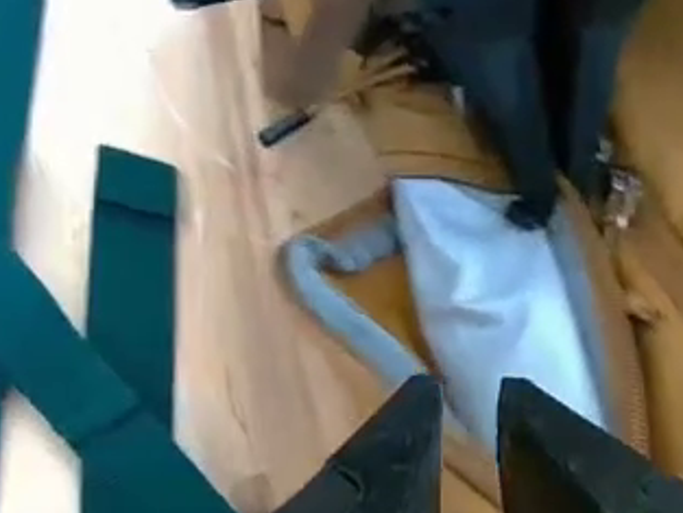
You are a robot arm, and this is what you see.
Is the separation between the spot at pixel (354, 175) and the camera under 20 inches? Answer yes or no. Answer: Yes
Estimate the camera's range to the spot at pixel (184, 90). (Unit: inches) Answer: 10.8 inches
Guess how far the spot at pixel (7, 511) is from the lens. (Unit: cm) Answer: 19.3 centimetres
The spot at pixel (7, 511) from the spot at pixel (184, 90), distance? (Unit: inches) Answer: 6.2 inches
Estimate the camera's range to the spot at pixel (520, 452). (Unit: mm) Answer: 87 millimetres
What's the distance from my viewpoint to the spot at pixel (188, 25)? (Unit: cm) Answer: 29.0 centimetres
